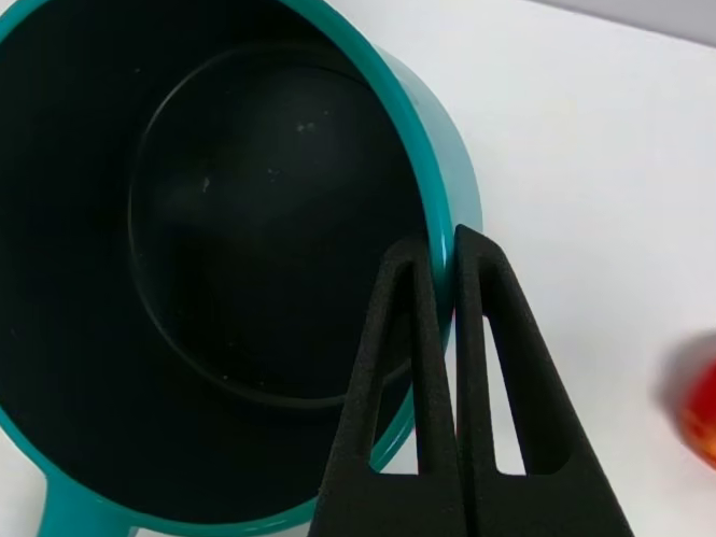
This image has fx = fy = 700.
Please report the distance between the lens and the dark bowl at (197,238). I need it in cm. About 22.7 cm from the camera.
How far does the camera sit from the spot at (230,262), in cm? Depth: 22.7 cm.
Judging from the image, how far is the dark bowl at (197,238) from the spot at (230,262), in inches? About 0.5 in.
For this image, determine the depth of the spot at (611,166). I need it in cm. It's about 29.8 cm away.
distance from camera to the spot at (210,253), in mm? Around 227 mm.
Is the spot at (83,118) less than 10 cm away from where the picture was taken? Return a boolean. False
